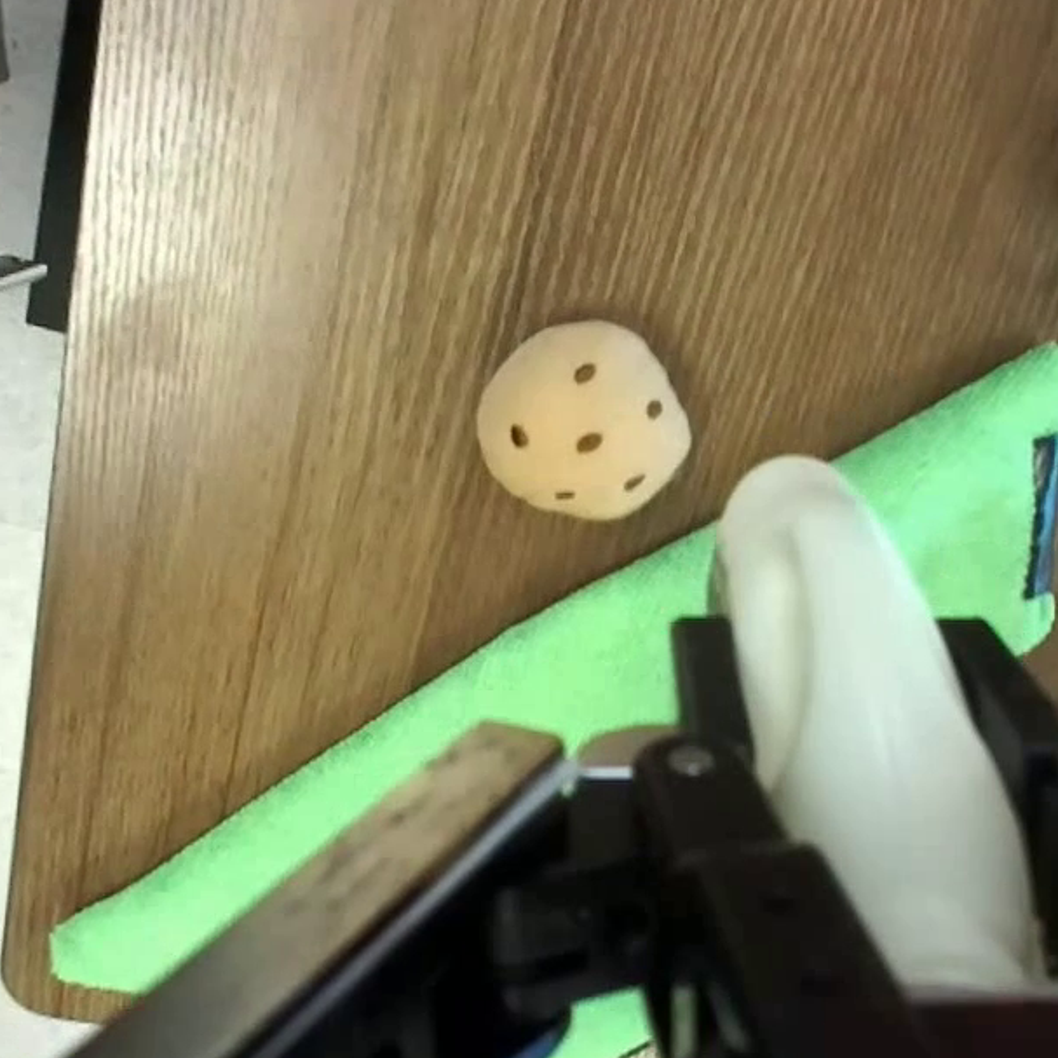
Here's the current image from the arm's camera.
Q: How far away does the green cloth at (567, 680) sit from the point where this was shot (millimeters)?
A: 360 mm
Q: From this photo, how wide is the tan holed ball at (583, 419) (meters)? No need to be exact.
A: 0.05 m
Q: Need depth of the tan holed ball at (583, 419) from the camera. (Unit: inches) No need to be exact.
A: 12 in
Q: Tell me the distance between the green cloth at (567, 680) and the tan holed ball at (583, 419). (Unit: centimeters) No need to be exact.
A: 8 cm
